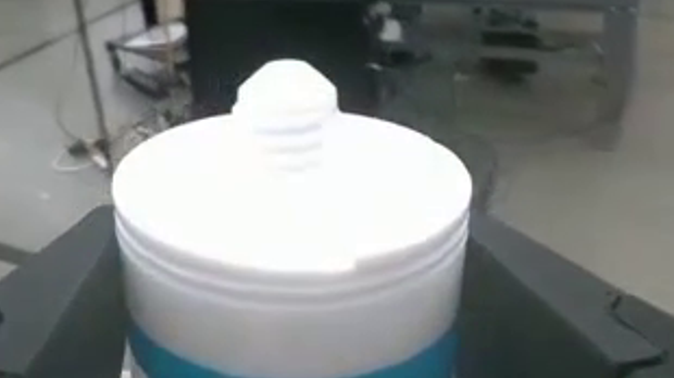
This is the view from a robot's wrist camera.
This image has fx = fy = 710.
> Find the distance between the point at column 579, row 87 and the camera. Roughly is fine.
286 centimetres
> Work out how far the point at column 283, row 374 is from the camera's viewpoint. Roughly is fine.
8 centimetres
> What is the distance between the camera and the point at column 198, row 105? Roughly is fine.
233 centimetres
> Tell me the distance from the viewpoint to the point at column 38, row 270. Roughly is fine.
8 centimetres
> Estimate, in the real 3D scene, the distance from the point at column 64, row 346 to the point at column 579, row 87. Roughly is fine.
298 centimetres
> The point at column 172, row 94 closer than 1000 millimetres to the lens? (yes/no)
No
